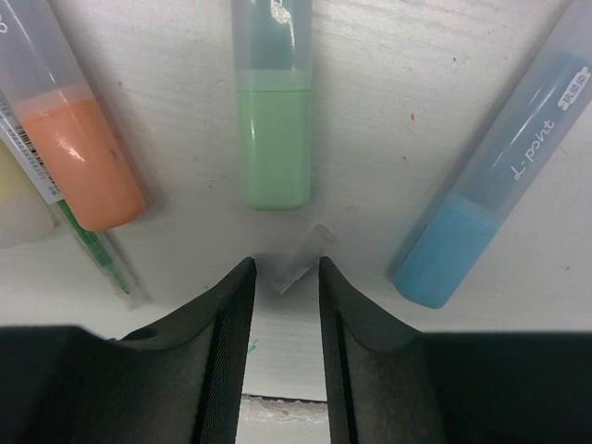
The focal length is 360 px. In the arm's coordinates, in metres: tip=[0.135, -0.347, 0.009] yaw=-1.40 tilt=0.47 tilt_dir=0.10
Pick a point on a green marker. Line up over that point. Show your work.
Green marker: pixel (272, 28)
Spot straight below the gripper: (281, 276)
Error right in the image ~ -0.002 m
Error up in the image ~ 0.092 m
Image right, in the arm's axes = (cos(yaw), sin(yaw)) = (cos(-1.40), sin(-1.40)) = (0.170, -0.985)
Image up, in the arm's axes = (-sin(yaw), cos(yaw)) = (0.985, 0.170)
Move = error right * image right + error up * image up = -0.002 * (0.170, -0.985) + 0.092 * (0.985, 0.170) = (0.090, 0.018) m
Target = tip + move = (0.135, -0.347) + (0.090, 0.018) = (0.225, -0.329) m
Length of the move = sqrt(0.090**2 + 0.018**2) = 0.092 m
Lined up before moving (within 0.02 m)? 0.092 >= 0.02, so no
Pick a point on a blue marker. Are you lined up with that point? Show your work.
Blue marker: pixel (551, 94)
Spot straight below the gripper: (281, 276)
Error right in the image ~ 0.088 m
Error up in the image ~ 0.075 m
Image right, in the arm's axes = (cos(yaw), sin(yaw)) = (cos(-1.40), sin(-1.40)) = (0.170, -0.985)
Image up, in the arm's axes = (-sin(yaw), cos(yaw)) = (0.985, 0.170)
Move = error right * image right + error up * image up = 0.088 * (0.170, -0.985) + 0.075 * (0.985, 0.170) = (0.089, -0.074) m
Target = tip + move = (0.135, -0.347) + (0.089, -0.074) = (0.224, -0.421) m
Length of the move = sqrt(0.089**2 + (-0.074)**2) = 0.116 m
Lined up (within 0.02 m)? 0.116 >= 0.02, so no
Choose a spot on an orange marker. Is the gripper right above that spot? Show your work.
Orange marker: pixel (43, 85)
Spot straight below the gripper: (281, 276)
Error right in the image ~ -0.070 m
Error up in the image ~ 0.075 m
Image right, in the arm's axes = (cos(yaw), sin(yaw)) = (cos(-1.40), sin(-1.40)) = (0.170, -0.985)
Image up, in the arm's axes = (-sin(yaw), cos(yaw)) = (0.985, 0.170)
Move = error right * image right + error up * image up = -0.070 * (0.170, -0.985) + 0.075 * (0.985, 0.170) = (0.062, 0.082) m
Target = tip + move = (0.135, -0.347) + (0.062, 0.082) = (0.197, -0.265) m
Length of the move = sqrt(0.062**2 + 0.082**2) = 0.103 m
Lined up (within 0.02 m)? 0.103 >= 0.02, so no
